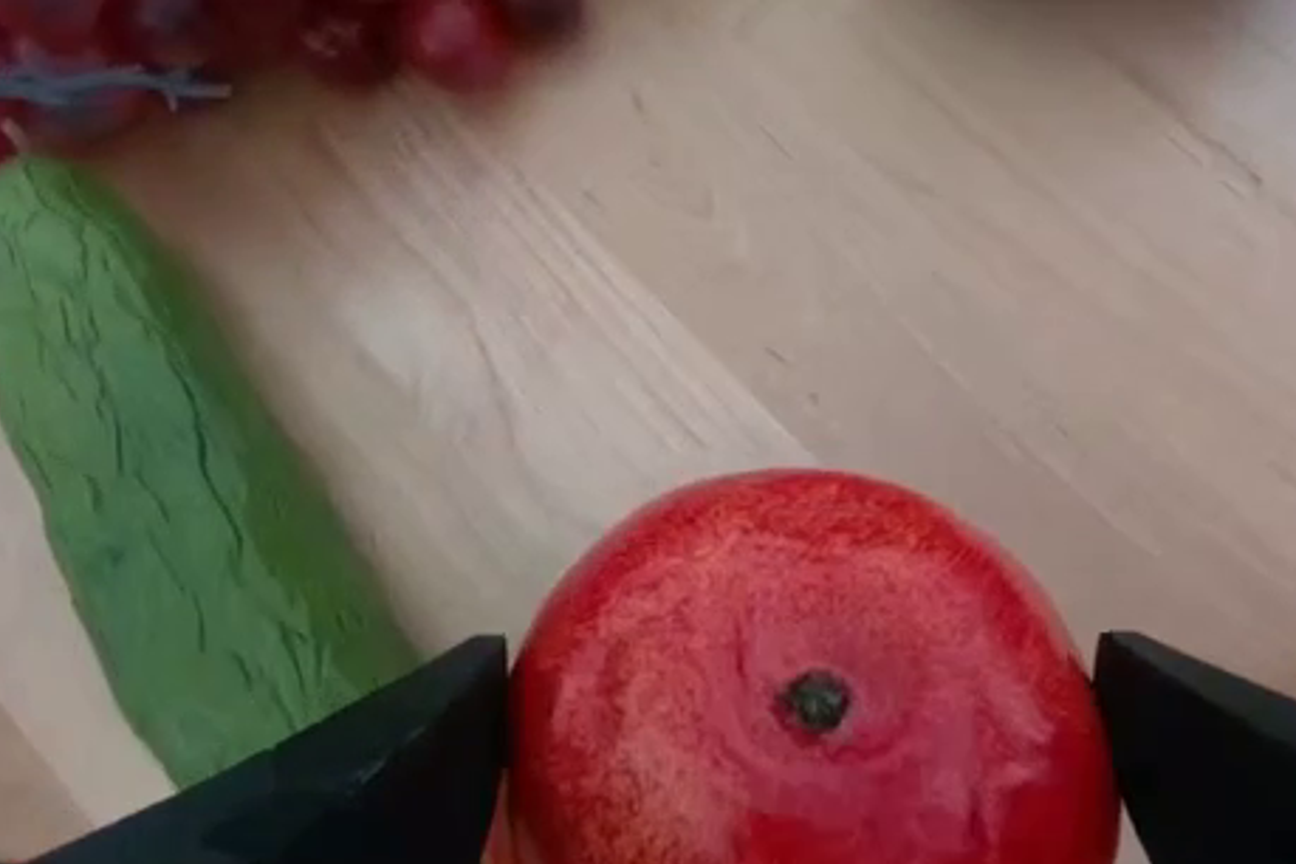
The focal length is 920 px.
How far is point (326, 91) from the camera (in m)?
0.176
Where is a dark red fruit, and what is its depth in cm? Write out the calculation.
Location: (439, 57)
Edges: (402, 46), (512, 46)
Size in the image = 512 - 402 = 110 px
Actual size ~ 1.9 cm
Depth = focal length * actual size / size in the image = 920 * 1.9 / 110 = 15.9 cm
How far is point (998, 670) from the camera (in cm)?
9.1
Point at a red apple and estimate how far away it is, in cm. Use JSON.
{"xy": [808, 823], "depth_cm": 8.4}
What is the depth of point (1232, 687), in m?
0.088
